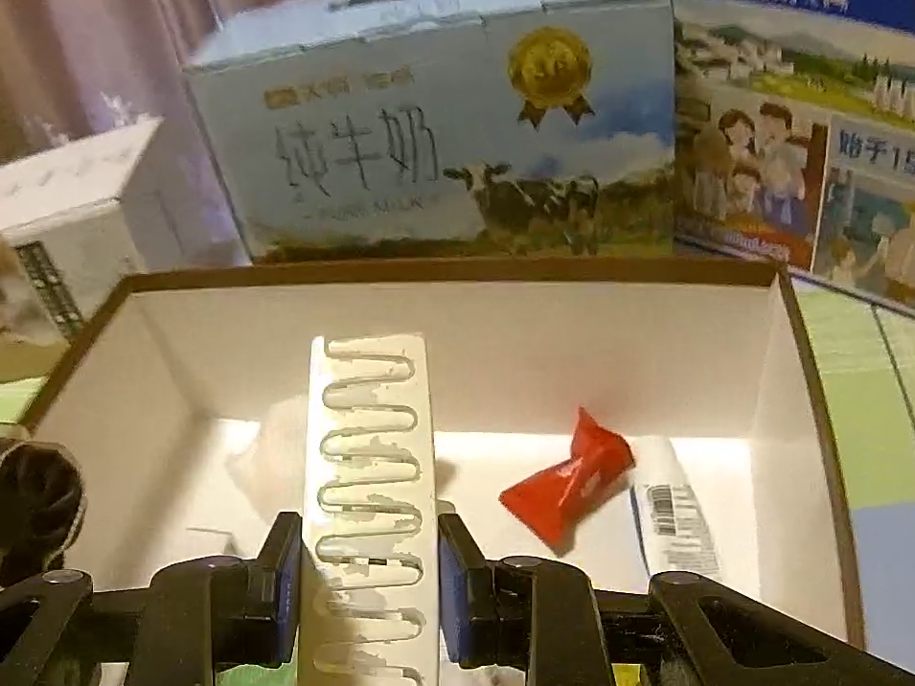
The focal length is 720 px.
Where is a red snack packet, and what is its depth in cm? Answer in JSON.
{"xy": [559, 493], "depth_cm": 33.4}
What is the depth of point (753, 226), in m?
0.43
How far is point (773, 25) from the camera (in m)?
0.33
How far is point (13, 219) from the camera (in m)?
0.46
